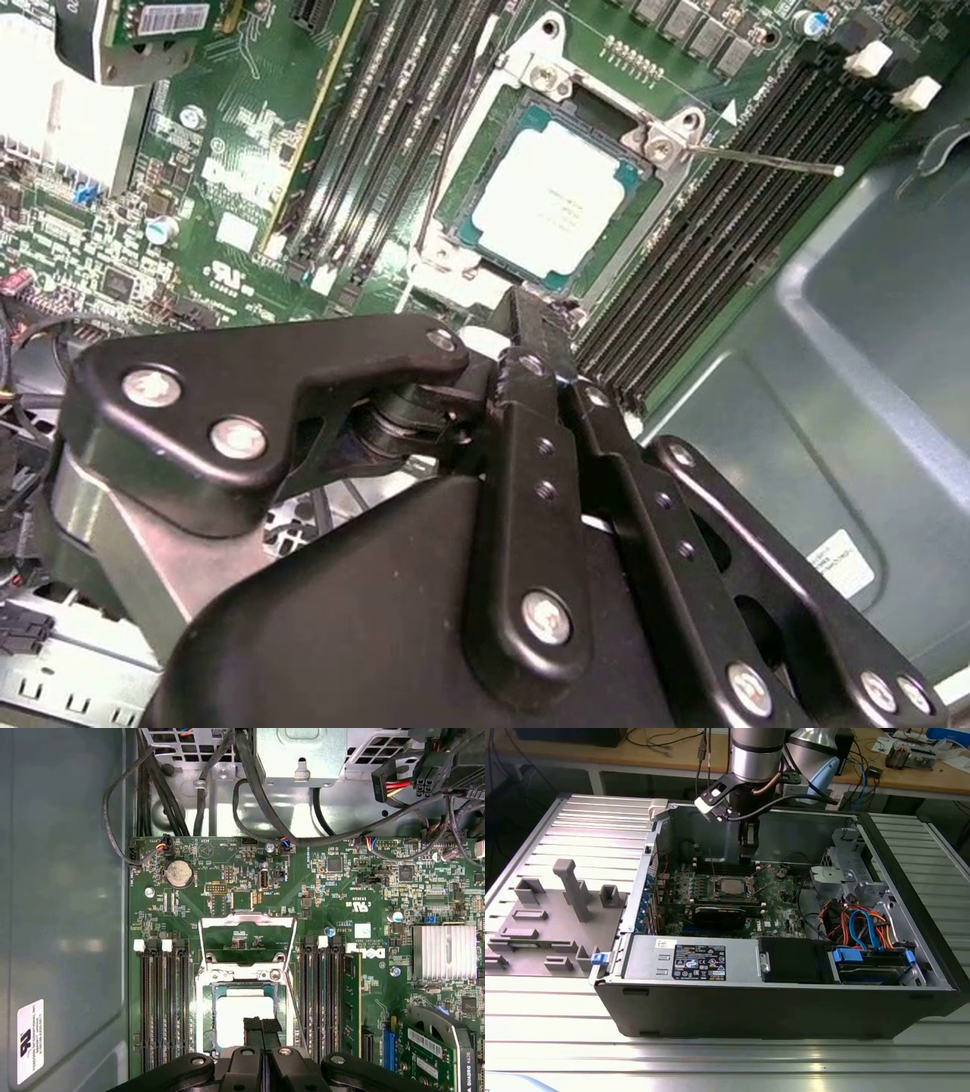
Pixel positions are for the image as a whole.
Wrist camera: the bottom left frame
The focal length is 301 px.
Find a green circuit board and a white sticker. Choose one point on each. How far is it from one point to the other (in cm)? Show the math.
Green circuit board: at (227, 880), depth ≈ 23.7 cm
White sticker: at (31, 1040), depth ≈ 12.5 cm
Offset in the image plane ≈ 11.1 cm
Depth offset = 23.7 - 12.5 = 11.2 cm
Total distance = sqrt(offset in the image plane^2 + depth offset^2) = sqrt(11.1^2 + 11.2^2) = 15.8 cm
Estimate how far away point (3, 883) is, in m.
0.11
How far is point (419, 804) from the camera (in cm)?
21.8
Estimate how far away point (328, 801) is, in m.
0.25
